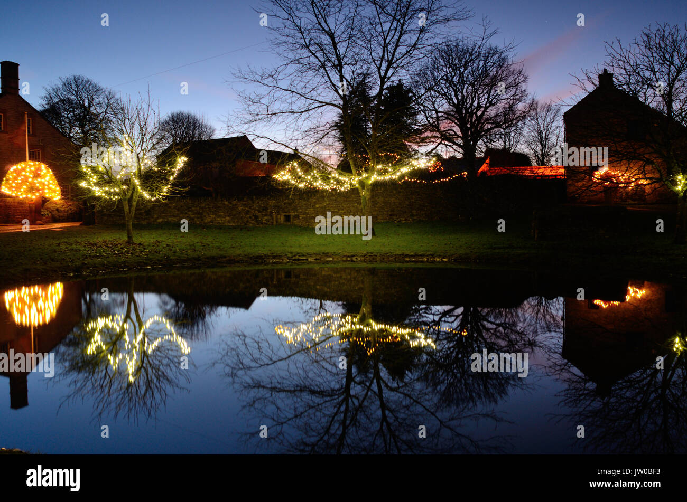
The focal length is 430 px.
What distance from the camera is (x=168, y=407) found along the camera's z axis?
4.06 metres

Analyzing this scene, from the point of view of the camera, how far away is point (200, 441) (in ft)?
11.3

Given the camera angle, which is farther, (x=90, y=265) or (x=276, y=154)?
(x=276, y=154)

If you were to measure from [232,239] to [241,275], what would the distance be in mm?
9053

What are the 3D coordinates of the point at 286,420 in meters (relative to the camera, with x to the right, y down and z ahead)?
(-0.51, 1.52, 3.85)

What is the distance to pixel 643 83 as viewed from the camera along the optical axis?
602 inches

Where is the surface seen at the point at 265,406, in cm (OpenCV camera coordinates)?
(-75, 149, 413)

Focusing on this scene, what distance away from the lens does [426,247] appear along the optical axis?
16.9m

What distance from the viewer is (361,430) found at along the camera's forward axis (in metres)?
3.64

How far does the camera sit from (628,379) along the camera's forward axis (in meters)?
4.54

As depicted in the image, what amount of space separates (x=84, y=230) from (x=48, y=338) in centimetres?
2024

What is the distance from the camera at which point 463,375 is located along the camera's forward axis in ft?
15.7

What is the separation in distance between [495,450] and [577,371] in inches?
82.4

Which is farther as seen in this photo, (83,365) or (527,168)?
(527,168)

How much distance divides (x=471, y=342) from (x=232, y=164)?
36642 millimetres

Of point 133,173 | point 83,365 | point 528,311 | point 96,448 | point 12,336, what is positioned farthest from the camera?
point 133,173

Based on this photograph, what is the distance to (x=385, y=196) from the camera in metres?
27.1

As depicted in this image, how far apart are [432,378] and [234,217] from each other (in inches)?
1005

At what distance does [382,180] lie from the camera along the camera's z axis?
88.3 feet

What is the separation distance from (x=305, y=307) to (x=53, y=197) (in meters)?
27.6

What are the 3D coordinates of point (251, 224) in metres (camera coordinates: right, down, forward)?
(-6.01, -1.77, 28.23)

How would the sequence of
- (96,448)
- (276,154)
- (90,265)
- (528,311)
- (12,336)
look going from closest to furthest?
(96,448), (12,336), (528,311), (90,265), (276,154)

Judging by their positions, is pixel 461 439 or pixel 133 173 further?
pixel 133 173
